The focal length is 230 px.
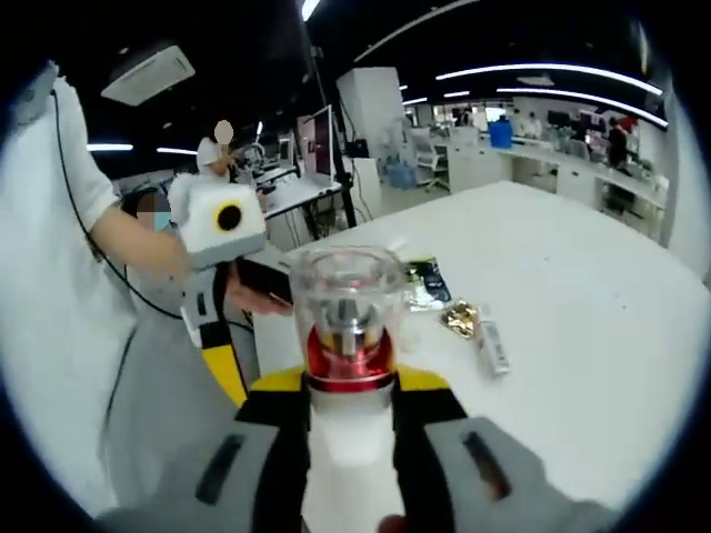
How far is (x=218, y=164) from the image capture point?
1.337 metres

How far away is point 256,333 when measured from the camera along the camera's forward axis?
39.0 cm

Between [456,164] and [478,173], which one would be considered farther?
[456,164]

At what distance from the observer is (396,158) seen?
146.40 inches

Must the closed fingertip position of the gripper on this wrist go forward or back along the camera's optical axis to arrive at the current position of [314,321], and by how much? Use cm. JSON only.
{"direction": "back", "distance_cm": 4.2}

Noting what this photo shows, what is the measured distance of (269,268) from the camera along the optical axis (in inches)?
7.62

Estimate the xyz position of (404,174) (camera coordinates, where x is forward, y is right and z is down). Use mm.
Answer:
(3338, 787, -1386)

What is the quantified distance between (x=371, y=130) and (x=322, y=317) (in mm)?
4693

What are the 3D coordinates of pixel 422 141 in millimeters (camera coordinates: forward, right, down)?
(3021, 1029, -1843)

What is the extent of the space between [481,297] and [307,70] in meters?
0.579

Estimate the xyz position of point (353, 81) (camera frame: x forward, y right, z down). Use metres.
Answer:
(3.498, 0.003, -3.569)

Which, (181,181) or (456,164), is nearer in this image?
(181,181)

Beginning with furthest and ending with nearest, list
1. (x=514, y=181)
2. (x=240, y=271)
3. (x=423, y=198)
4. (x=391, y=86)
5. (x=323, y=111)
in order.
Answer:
(x=391, y=86)
(x=423, y=198)
(x=514, y=181)
(x=323, y=111)
(x=240, y=271)

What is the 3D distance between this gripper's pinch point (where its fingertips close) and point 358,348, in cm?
4.8

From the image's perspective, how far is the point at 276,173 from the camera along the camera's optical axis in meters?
1.499

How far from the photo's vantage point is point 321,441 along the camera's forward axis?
211mm

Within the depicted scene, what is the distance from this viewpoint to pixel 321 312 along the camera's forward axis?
0.084 m

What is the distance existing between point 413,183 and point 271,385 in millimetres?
3656

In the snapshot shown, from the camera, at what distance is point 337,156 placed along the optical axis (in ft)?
2.446

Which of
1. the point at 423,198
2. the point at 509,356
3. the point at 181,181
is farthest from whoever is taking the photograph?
the point at 423,198

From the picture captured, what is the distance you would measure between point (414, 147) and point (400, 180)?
0.603 meters

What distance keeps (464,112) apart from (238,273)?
17.704 ft

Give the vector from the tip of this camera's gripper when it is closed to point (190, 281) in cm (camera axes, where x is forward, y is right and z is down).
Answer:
(2.9, -14.4, -4.2)

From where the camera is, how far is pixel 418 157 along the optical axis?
3209 mm

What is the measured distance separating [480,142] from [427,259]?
2963 millimetres

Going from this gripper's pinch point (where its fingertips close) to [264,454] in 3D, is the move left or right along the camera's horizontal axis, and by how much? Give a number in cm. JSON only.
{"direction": "left", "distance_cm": 3.6}
